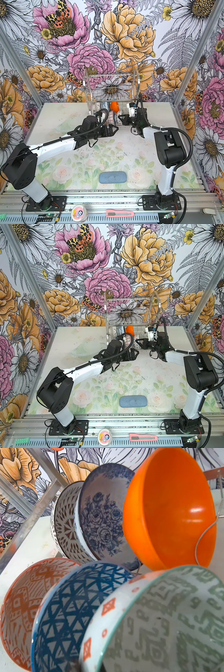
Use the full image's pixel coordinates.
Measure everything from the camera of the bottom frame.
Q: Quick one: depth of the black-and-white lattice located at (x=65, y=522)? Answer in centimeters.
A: Roughly 22.5 centimeters.
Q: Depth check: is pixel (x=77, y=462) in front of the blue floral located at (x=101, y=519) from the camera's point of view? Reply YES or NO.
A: NO
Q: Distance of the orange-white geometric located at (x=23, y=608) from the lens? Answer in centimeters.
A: I'd say 20.2 centimeters.
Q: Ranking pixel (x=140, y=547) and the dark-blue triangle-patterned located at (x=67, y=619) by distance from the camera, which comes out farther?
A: Pixel (x=140, y=547) sits farther back.
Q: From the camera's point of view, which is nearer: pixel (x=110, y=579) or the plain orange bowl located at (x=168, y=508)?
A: Pixel (x=110, y=579), I think.
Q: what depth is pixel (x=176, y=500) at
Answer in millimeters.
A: Looks like 208 millimeters.
